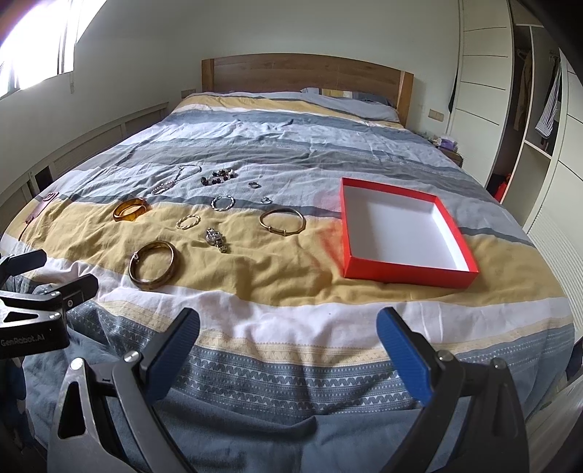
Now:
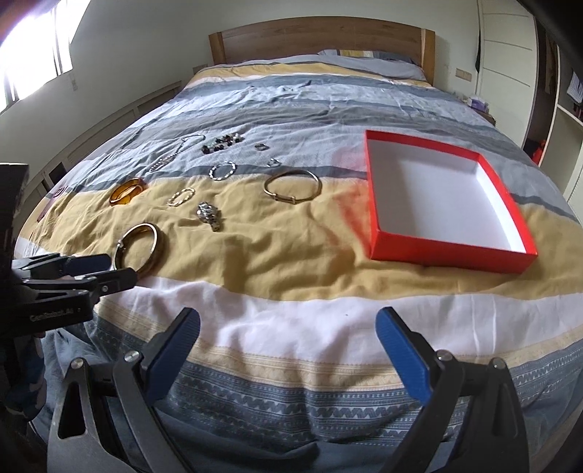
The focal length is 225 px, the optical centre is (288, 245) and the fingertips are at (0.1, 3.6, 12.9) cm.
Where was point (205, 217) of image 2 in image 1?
[214, 241]
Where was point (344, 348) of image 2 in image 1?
[329, 336]
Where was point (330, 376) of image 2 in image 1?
[321, 356]
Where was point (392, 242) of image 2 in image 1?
[361, 265]
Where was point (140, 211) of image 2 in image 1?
[152, 230]
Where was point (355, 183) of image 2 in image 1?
[331, 221]
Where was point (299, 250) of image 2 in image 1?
[292, 270]
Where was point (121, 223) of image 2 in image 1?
[132, 238]
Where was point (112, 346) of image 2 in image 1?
[134, 342]
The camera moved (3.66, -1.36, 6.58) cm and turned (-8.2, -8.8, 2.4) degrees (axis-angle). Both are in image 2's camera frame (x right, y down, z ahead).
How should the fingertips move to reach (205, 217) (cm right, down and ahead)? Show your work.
In image 1: (214, 241)
Lens distortion: small
Corrected for the turn = (214, 241) rotated by (8.2, 8.8, -2.4) degrees = (249, 212)
Disparity in x = 249 - 205 = 44 px
Pixels from centre = 249 - 288 = -39 px
Depth = (focal length × move right - pixels from centre × move ahead) / disparity = (225 × 3.66 - (-39) × 6.58) / 44 = (823.5 - (-256.62)) / 44 = 1080.12 / 44 = 24.5 cm
Right of the camera ≈ -9.5 cm
Down from the camera ≈ -3.2 cm
From the fingertips = (right, down, depth) - fingertips = (-9.5, -3.2, 24.5) - (0.1, 3.6, 12.9) = (-9.6, -6.8, 11.6) cm
Between the fingers? no
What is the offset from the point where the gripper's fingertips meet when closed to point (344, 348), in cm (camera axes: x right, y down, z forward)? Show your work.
In image 1: (329, 336)
Lens distortion: large, but it has little effect on this depth
Corrected for the turn = (329, 336) rotated by (8.2, 8.8, -2.4) degrees = (366, 301)
Disparity in y = 301 - 348 = -47 px
Pixels from centre = 301 - 245 = 56 px
Depth = (focal length × move down - pixels from centre × move ahead) / disparity = (225 × (-1.36) - 56 × 6.58) / (-47) = (-306 - 368.48) / (-47) = -674.48 / (-47) = 14.4 cm
Right of the camera ≈ 4.0 cm
Down from the camera ≈ 7.4 cm
From the fingertips = (right, down, depth) - fingertips = (4.0, 7.4, 14.4) - (0.1, 3.6, 12.9) = (3.9, 3.8, 1.5) cm
Between the fingers? no
